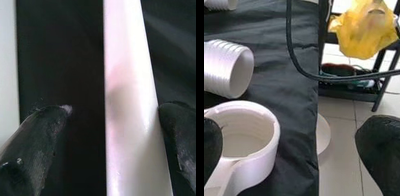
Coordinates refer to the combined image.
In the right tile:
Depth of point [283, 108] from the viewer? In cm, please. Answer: Point [283, 108] sits about 29.5 centimetres away.
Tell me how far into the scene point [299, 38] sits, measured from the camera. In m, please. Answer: Looks like 0.398 metres.
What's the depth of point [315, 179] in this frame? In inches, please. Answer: Depth: 9.4 inches.
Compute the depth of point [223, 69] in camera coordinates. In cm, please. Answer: Estimated at 25.7 centimetres.
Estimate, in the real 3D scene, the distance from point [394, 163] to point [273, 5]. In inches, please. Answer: 17.8 inches
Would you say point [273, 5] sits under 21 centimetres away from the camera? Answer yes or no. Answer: No.
